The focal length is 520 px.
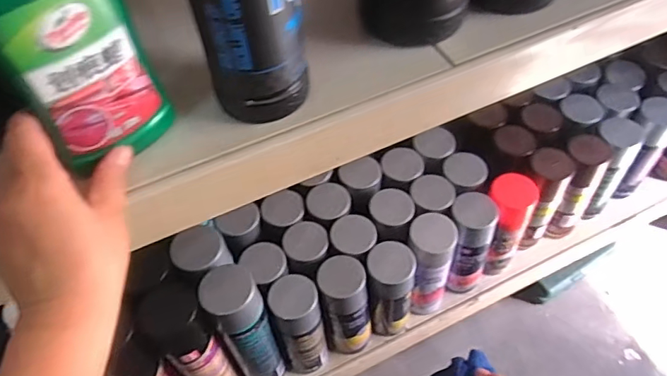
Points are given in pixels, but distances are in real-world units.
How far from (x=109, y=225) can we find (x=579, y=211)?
30.33 inches

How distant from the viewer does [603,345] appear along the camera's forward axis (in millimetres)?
939

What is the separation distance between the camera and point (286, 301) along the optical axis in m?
0.654

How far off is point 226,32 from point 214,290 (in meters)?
0.345

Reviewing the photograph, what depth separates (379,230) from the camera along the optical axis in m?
0.716

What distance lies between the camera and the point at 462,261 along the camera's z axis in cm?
75.6

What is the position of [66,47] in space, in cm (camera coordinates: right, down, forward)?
(-14.4, -7.6, 28.0)

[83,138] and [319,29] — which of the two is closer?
[83,138]

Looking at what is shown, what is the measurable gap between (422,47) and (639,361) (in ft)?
2.655

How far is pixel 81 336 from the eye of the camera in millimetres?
271

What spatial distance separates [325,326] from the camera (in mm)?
727

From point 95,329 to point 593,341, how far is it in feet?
3.028

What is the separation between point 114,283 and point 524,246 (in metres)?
0.725

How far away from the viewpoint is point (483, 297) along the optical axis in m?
0.830

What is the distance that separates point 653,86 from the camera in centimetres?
81.4

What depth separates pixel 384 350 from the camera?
0.823m

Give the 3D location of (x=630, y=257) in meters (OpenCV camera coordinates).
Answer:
(0.672, 0.157, 1.172)

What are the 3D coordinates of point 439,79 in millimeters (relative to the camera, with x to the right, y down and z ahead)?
(78, -81, 385)

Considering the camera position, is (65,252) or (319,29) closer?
(65,252)

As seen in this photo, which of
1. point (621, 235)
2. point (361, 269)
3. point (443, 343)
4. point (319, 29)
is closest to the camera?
point (319, 29)

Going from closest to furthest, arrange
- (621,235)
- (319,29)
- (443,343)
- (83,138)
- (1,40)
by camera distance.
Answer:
(1,40) → (83,138) → (319,29) → (443,343) → (621,235)

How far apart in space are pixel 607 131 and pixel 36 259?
842mm

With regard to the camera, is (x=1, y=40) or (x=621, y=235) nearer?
(x=1, y=40)
